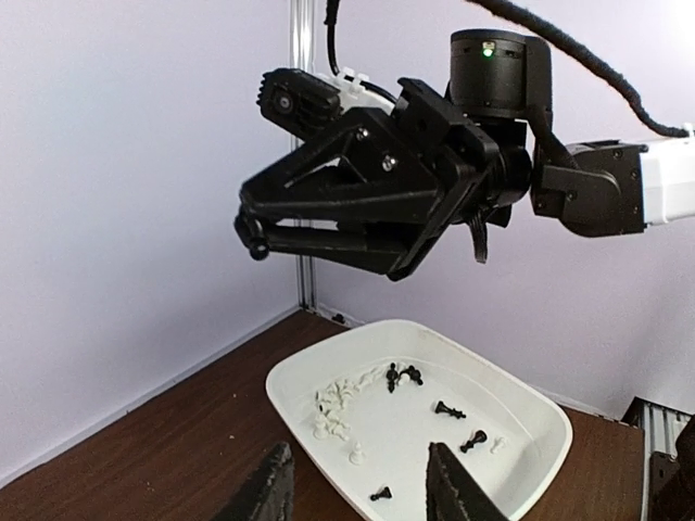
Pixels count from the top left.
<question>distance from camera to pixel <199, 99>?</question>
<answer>Approximately 19.7 in.</answer>
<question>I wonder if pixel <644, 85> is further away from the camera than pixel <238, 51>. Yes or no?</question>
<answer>no</answer>
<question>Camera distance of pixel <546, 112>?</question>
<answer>Maybe 7.3 in.</answer>
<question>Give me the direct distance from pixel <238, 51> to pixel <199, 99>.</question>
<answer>The distance is about 4.6 in.</answer>
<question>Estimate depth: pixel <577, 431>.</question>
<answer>Close to 17.5 in.</answer>
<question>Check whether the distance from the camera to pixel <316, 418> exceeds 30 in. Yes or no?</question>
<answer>no</answer>
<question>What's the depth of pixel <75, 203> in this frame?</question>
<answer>Roughly 15.0 in from the viewpoint.</answer>
